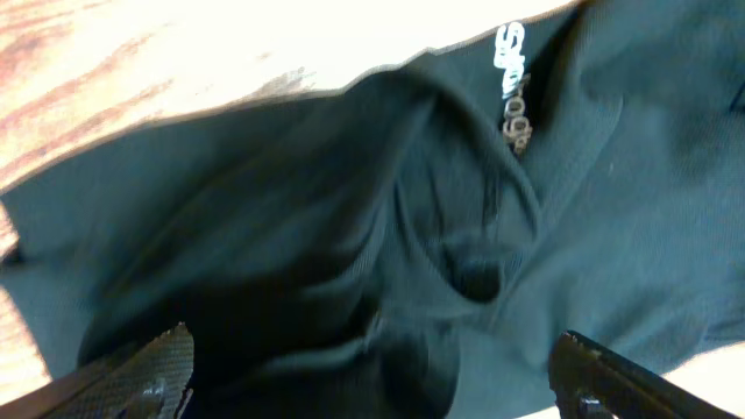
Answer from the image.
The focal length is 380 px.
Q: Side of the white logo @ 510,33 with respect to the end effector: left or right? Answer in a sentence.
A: The answer is right.
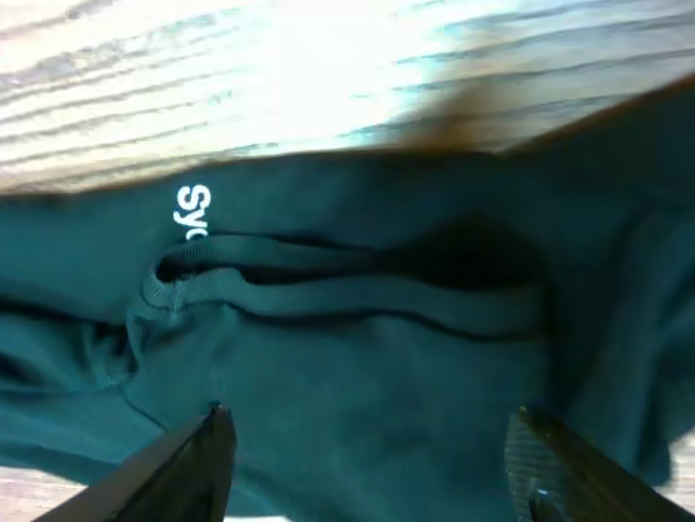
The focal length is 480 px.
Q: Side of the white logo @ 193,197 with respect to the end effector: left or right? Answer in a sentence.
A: The answer is left.
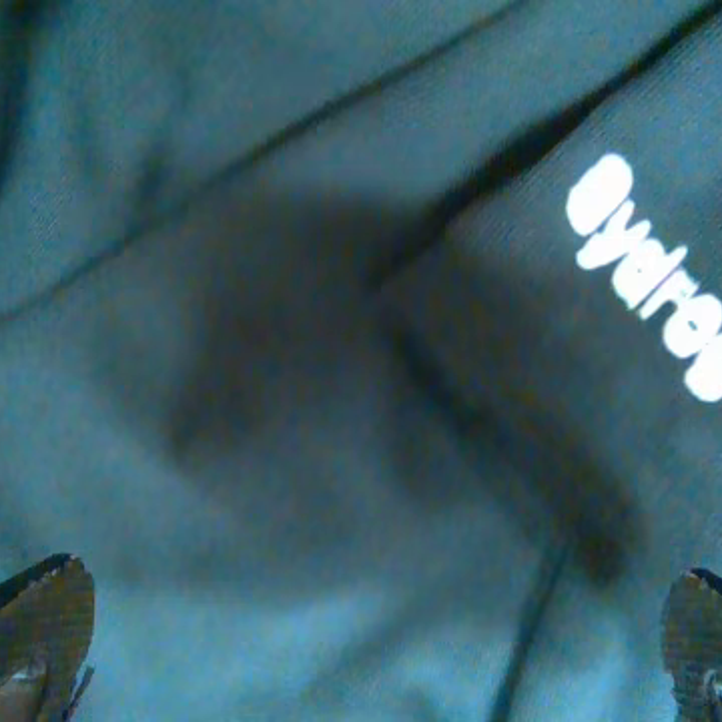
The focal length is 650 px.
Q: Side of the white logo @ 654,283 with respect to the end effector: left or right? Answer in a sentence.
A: The answer is right.
